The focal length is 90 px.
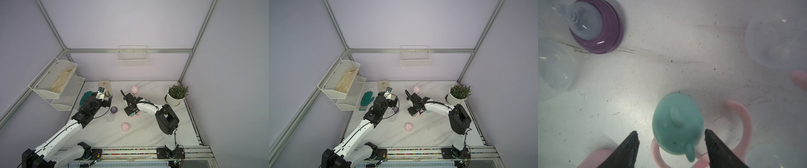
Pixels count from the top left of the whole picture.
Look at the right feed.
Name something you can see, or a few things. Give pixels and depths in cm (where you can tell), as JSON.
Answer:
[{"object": "mint eared dome cap", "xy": [677, 123], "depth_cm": 9.2}, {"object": "pink two-handled ring", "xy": [741, 116]}]

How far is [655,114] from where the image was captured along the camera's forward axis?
0.11 meters

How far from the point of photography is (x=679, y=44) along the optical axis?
139 millimetres

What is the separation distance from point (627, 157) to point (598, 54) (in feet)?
0.46

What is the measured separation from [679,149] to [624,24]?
169 millimetres

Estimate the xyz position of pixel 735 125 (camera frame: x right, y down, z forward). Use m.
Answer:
(0.097, 0.060, 0.142)

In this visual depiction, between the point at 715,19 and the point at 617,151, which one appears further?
the point at 715,19

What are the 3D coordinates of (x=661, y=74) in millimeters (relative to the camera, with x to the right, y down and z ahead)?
(-14, -10, 142)

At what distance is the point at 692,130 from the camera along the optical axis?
0.10 m

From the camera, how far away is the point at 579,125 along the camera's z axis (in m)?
0.15

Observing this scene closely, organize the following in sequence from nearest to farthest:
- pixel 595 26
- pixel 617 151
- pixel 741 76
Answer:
pixel 617 151, pixel 595 26, pixel 741 76

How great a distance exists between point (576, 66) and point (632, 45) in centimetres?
9.5

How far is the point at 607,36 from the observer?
4.86 inches

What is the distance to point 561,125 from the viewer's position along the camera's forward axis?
153mm

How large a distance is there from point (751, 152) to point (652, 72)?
189mm

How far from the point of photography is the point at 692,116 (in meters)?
0.10

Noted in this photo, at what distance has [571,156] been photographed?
15.6 cm

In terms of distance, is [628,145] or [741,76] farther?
[741,76]
